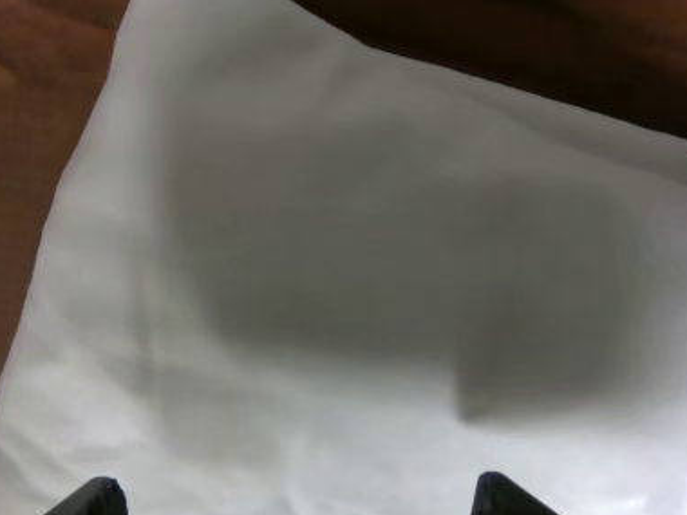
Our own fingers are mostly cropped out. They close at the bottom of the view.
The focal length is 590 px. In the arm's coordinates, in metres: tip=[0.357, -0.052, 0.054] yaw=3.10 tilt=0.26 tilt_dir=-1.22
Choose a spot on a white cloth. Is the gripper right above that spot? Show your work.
White cloth: pixel (402, 280)
Going straight down, the gripper lands at: (302, 390)
Error right in the image ~ 0.024 m
Error up in the image ~ 0.028 m
Image right, in the arm's axes = (cos(yaw), sin(yaw)) = (cos(3.10), sin(3.10)) = (-0.999, 0.042)
Image up, in the arm's axes = (-sin(yaw), cos(yaw)) = (-0.042, -0.999)
Move = error right * image right + error up * image up = 0.024 * (-0.999, 0.042) + 0.028 * (-0.042, -0.999) = (-0.025, -0.027) m
New position = tip + move = (0.357, -0.052) + (-0.025, -0.027) = (0.332, -0.079) m
Distance to move = sqrt((-0.025)**2 + (-0.027)**2) = 0.037 m
Lined up (within 0.02 m)? 0.037 >= 0.02, so no
